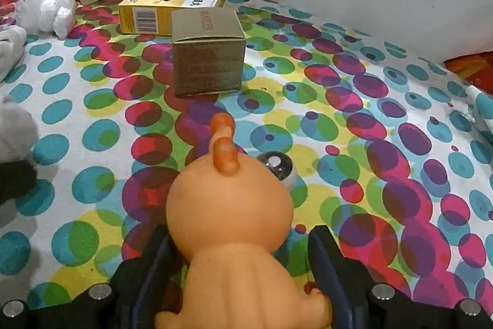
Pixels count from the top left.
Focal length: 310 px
> Would nudging the camera rightward bring the yellow box near 146,12 closer to the middle of the view?
no
> Suppose the image is mirrored so that its top and bottom trade places. Is the yellow box near 146,12 then on the right or left side?
left
